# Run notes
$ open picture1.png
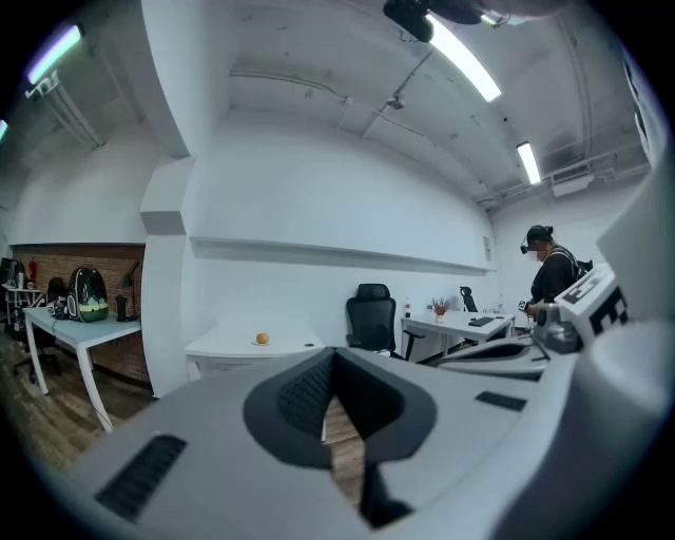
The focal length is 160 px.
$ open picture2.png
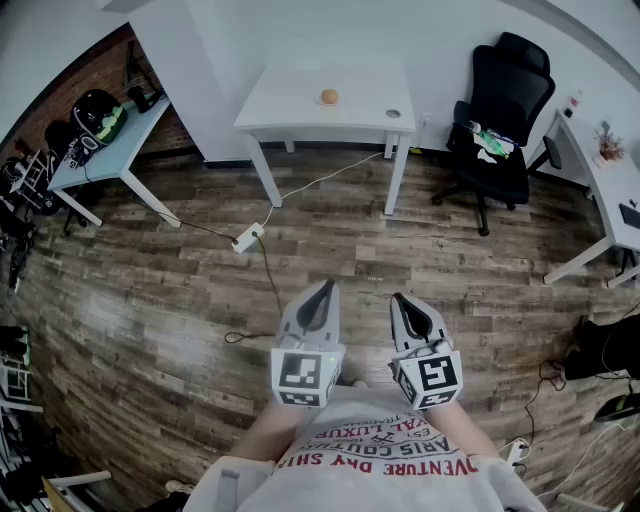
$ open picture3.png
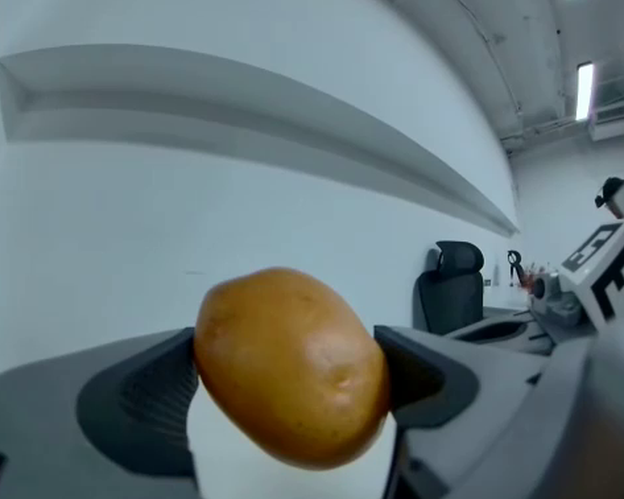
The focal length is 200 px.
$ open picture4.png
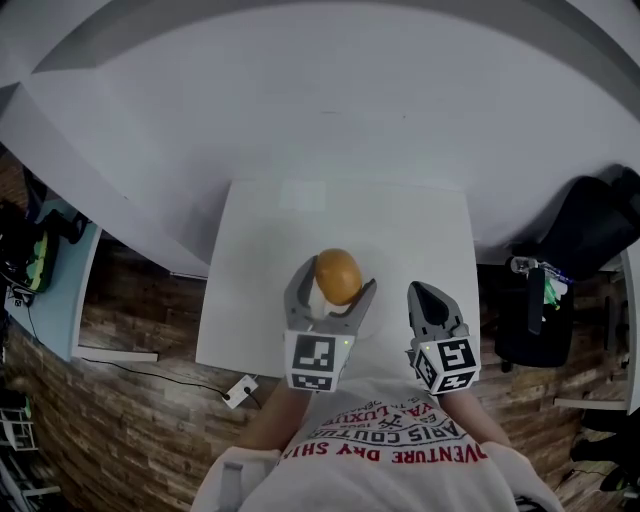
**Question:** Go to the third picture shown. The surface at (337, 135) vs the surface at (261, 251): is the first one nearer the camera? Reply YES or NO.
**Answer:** NO

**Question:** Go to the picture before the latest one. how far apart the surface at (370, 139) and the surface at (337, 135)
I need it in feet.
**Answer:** About 0.4 ft, straight-line.

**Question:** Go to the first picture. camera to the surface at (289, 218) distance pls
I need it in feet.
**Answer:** Around 4.2 ft.

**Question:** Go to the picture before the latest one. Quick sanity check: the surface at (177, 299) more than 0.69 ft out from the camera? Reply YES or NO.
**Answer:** YES

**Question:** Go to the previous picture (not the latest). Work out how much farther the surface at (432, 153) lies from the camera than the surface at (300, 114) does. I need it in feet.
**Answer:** Estimated 0.6 ft.

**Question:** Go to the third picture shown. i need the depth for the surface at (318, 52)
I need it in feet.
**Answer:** The depth is 1.3 ft.

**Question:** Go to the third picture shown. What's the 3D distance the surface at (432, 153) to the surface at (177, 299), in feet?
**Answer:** My estimate is 3.1 ft.

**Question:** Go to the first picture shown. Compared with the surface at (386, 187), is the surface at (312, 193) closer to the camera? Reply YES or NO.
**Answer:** YES

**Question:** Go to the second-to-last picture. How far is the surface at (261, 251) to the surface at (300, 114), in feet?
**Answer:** roughly 1.3 ft

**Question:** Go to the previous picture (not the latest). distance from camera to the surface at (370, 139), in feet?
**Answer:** Looks like 2.0 ft.

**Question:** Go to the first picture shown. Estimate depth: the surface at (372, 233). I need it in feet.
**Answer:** It's about 5.2 ft away.

